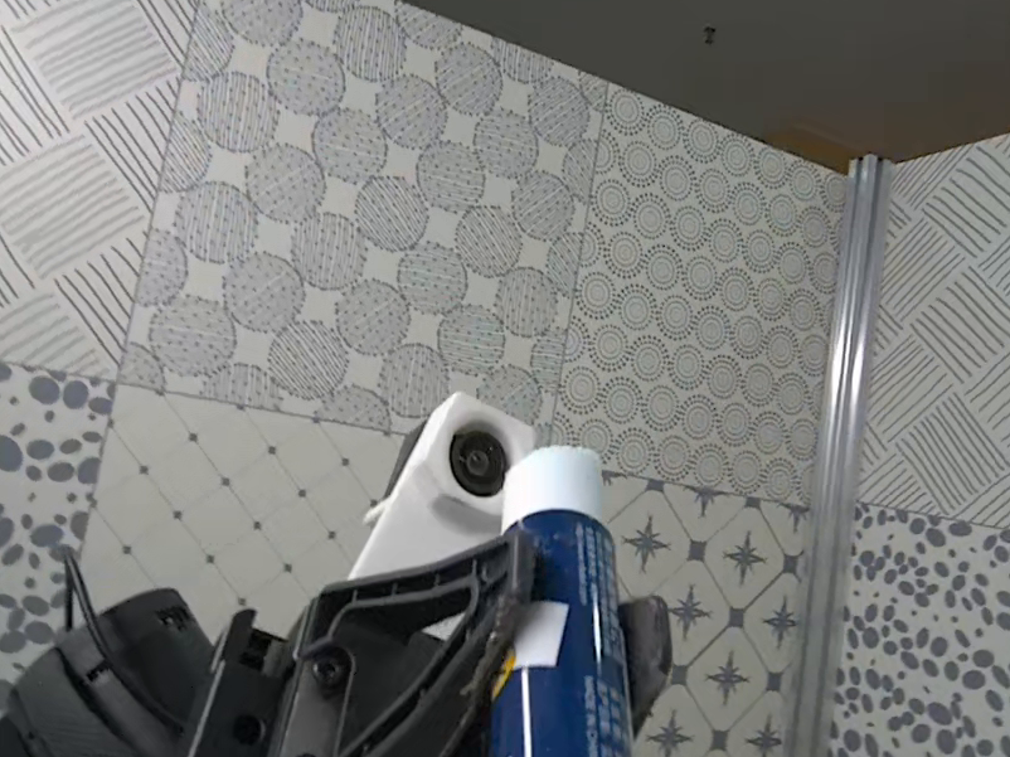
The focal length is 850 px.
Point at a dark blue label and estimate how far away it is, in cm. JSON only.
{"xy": [557, 707], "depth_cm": 13.8}
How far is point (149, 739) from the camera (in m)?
0.243
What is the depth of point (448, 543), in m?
0.250
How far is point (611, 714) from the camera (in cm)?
14.0
